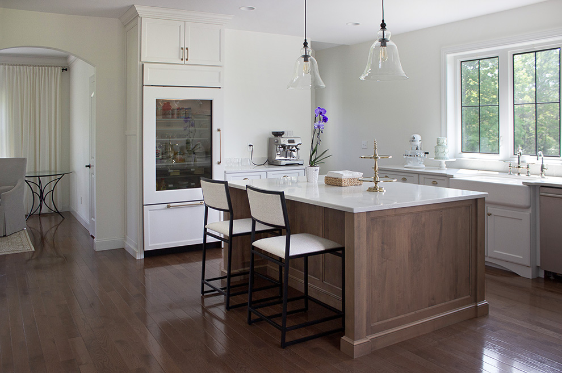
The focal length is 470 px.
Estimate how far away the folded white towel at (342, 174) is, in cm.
352.0
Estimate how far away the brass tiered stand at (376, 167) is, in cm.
319.5
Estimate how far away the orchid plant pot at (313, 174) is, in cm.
371.5
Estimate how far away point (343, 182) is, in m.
3.48
